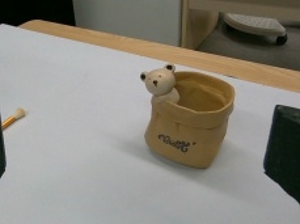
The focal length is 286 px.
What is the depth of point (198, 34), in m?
1.783
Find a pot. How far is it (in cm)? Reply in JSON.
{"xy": [188, 123], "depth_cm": 26.0}
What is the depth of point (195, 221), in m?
0.246
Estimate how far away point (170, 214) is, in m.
0.254
